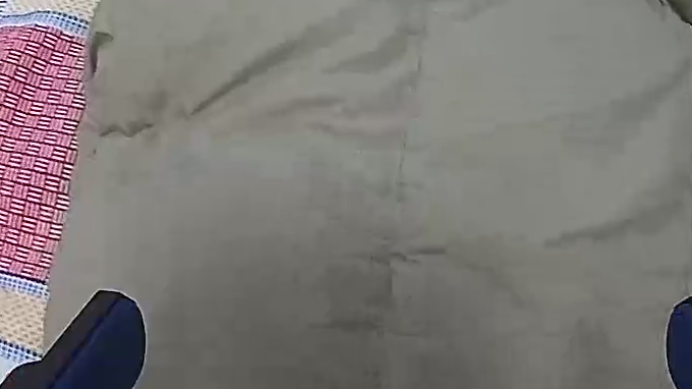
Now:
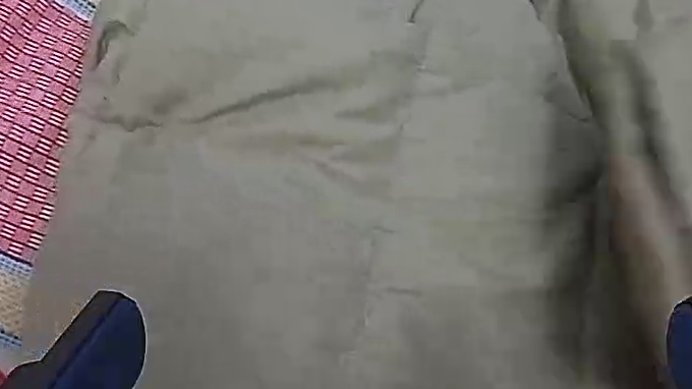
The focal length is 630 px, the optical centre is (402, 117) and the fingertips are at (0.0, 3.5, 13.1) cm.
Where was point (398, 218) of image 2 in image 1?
[421, 167]
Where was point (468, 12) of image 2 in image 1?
out of view
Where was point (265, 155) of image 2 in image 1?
[264, 129]
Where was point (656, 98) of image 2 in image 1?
out of view
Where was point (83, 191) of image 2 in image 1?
[90, 205]
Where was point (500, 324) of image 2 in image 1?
[563, 272]
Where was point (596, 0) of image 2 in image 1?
out of view
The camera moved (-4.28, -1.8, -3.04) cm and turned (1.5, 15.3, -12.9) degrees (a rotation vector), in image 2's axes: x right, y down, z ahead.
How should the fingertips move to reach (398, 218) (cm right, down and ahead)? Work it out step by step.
In image 1: (421, 167)
Lens distortion: small
With the camera's turn undone = (421, 167) rotated by (-1.5, -15.3, 12.9) degrees = (237, 169)
Shift in x = 237 - 398 = -161 px
Pixels from centre = 237 - 402 = -165 px
Depth = (focal length * move right - pixels from centre * move ahead) / shift = (630 * (-4.28) - (-165) * (-3.04)) / (-161) = (-2696.4 - 501.6) / (-161) = -3198 / (-161) = 19.9 cm
Right of the camera = (x - centre x) * depth / focal length = (398 - 402) * 19.9 / 630 = -0.1 cm
Down from the camera = (y - centre y) * depth / focal length = (218 - 117) * 19.9 / 630 = 3.2 cm
Offset = (right, down, depth) - fingertips = (-0.1, 3.2, 19.9) - (0.0, 3.5, 13.1) = (-0.1, -0.3, 6.8) cm
Would closing now pinch that exact spot? no
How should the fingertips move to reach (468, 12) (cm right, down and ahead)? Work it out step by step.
In image 1: out of view, so can't triangulate
Depth by eye ~ 26.6 cm
Right of the camera = (x - centre x) * depth / focal length = (468 - 402) * 26.6 / 630 = 2.8 cm
Down from the camera = (y - centre y) * depth / focal length = (12 - 117) * 26.6 / 630 = -4.4 cm
Offset = (right, down, depth) - fingertips = (2.8, -4.4, 26.6) - (0.0, 3.5, 13.1) = (2.8, -7.9, 13.5) cm
Would closing now pinch that exact spot? no
